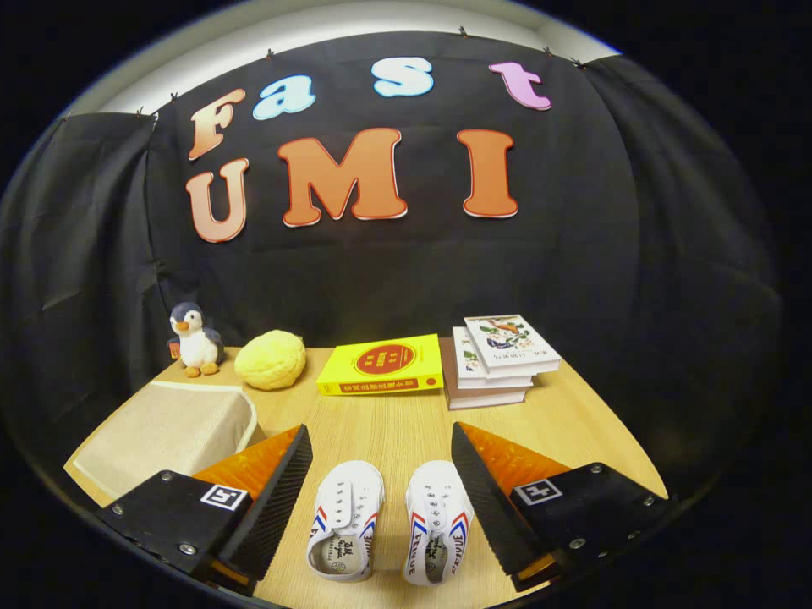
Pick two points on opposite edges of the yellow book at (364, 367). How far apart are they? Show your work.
True span ≈ 26.2 cm
Edge pixels: (322, 371), (440, 360)
Apparent span = √((440 - 322)² + (371 - 360)²) = 119 px
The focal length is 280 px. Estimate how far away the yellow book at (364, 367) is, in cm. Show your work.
Distance from the camera = focal length × true span / apparent span = 280 × 26.2 / 119 = 61.6 cm
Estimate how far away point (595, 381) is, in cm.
72.7
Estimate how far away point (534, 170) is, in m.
0.62
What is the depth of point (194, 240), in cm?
83.0
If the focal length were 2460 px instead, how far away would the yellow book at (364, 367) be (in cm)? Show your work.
Distance from the camera = focal length × true span / apparent span = 2460 × 26.2 / 119 = 541.6 cm
